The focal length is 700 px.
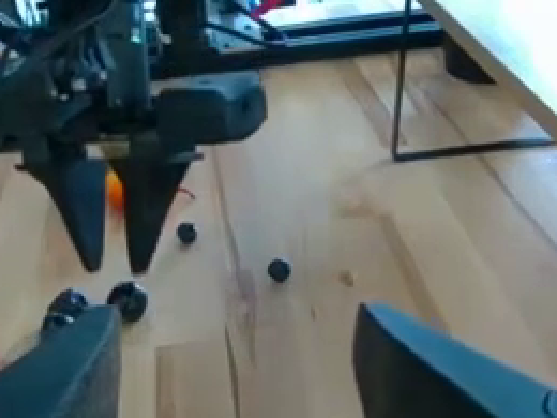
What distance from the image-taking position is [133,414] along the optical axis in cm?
37.2

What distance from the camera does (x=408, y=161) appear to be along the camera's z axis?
0.586m

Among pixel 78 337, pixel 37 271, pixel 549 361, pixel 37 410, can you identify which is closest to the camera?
pixel 37 410

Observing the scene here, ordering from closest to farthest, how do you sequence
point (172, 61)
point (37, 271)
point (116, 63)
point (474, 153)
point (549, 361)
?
1. point (116, 63)
2. point (549, 361)
3. point (37, 271)
4. point (474, 153)
5. point (172, 61)

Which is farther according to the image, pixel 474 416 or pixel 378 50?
pixel 378 50

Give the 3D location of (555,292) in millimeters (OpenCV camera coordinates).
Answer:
(168, 52, 448)

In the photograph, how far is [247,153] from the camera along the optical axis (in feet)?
2.009

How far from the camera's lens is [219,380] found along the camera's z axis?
0.393 metres

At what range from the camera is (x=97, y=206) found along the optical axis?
42.7 centimetres

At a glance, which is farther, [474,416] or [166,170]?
[166,170]

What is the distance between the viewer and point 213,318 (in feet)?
1.429

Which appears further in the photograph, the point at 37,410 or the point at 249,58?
the point at 249,58

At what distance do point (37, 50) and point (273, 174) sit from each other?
0.922 feet

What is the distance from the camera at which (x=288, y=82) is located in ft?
2.400

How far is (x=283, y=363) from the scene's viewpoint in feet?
1.323

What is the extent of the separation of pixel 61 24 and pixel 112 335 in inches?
11.51

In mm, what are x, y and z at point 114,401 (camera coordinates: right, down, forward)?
(-23, 27, 95)

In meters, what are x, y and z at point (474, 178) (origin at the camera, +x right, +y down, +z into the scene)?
(0.149, -0.023, 0.563)

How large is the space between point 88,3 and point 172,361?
0.678ft

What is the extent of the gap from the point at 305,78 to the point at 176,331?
38.8 cm

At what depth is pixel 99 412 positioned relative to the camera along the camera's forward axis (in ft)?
0.277

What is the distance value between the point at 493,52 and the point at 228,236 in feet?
0.716

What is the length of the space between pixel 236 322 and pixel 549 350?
179 millimetres
